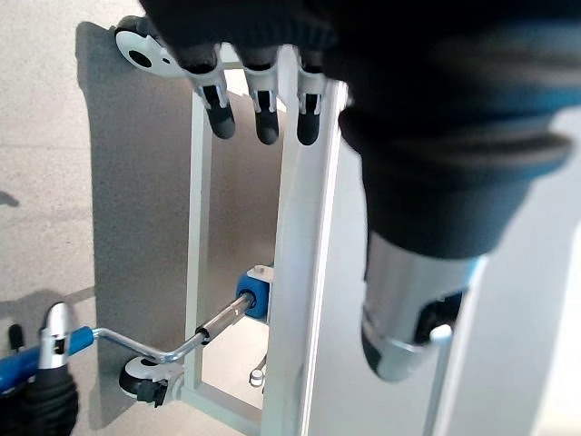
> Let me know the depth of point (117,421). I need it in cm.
About 55.1 cm.
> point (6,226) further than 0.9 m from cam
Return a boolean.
False
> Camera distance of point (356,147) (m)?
Somewhere near 0.065 m.
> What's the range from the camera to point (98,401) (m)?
Approximately 0.516 m.
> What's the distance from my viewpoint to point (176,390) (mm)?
It's 518 mm away.
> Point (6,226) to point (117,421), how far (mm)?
approx 409 mm
